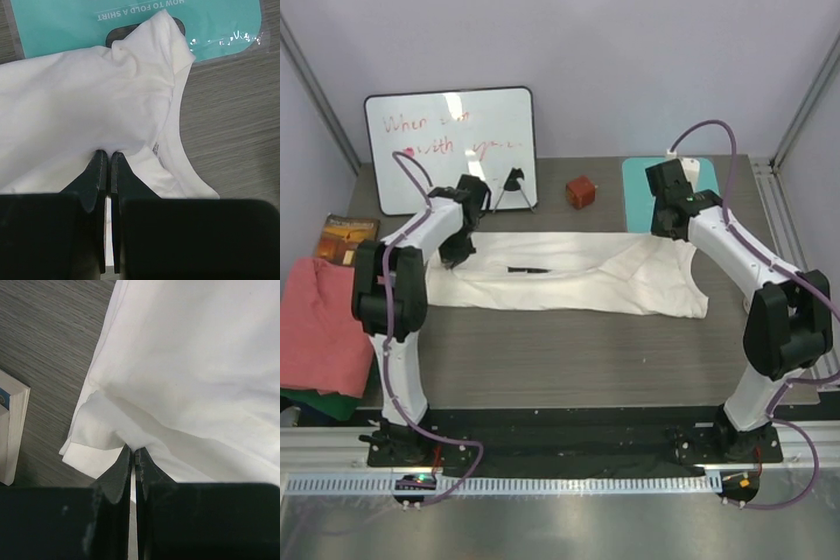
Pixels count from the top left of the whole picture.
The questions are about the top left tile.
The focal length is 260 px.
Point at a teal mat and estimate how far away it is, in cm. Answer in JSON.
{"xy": [69, 14], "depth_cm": 26.0}
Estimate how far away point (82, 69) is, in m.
0.26
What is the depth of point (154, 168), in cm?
27.0
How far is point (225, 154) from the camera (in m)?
0.29
